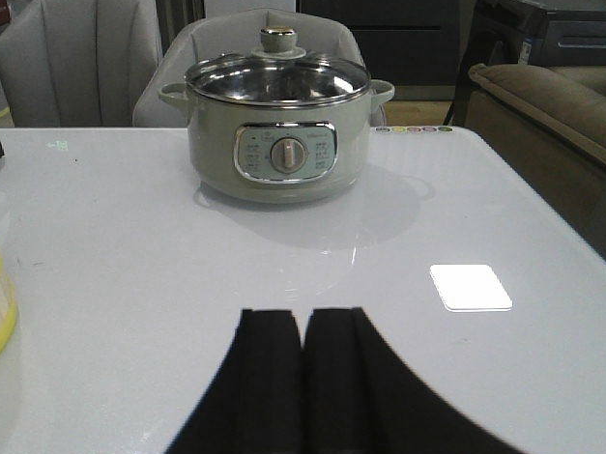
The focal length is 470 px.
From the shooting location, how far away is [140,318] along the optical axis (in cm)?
43.5

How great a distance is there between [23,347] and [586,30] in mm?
1851

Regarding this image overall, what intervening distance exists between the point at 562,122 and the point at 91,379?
48.07 inches

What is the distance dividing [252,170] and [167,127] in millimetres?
413

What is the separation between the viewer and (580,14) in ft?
5.18

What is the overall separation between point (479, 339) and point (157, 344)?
10.99 inches

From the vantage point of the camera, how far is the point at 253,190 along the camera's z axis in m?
0.57

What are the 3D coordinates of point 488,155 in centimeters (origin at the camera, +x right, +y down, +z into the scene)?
(29.8, -11.6, 77.0)

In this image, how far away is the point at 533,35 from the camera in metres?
1.61

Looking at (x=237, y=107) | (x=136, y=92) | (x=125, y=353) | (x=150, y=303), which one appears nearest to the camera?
(x=125, y=353)

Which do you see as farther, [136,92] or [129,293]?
[136,92]

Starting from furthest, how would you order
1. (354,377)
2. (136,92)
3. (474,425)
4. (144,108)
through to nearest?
(136,92)
(144,108)
(354,377)
(474,425)

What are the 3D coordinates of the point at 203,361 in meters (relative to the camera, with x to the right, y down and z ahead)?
(-0.082, 0.111, 0.395)

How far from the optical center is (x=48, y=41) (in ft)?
4.36

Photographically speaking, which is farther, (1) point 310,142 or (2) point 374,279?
(1) point 310,142

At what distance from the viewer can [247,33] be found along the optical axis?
93.6 centimetres

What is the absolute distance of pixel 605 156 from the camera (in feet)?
3.46

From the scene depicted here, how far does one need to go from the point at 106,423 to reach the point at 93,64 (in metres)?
1.28

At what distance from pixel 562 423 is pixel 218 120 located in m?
0.43

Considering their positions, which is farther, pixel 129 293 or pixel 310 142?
pixel 310 142

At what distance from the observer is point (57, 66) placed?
1356 mm

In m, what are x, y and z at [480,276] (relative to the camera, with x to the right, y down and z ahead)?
(0.184, 0.051, 0.499)

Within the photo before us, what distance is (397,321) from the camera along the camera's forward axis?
435mm
